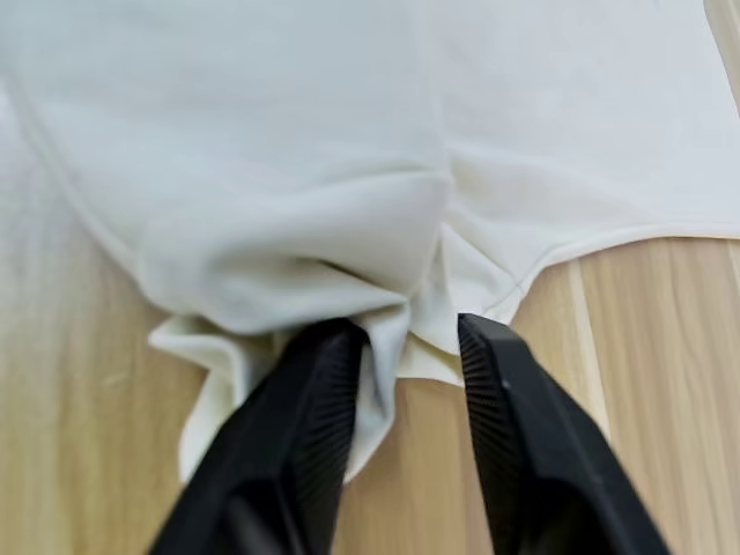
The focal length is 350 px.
Depth-wise, of the point at column 412, row 269 and the point at column 449, row 248, the nearer is the point at column 412, row 269.
Of the point at column 109, row 364 and the point at column 472, row 237, the more distant from the viewpoint is the point at column 472, row 237.
The distance from the camera to the point at column 546, row 231 is fourteen centimetres.
The distance from the camera to the point at column 392, row 530 is eleven centimetres.
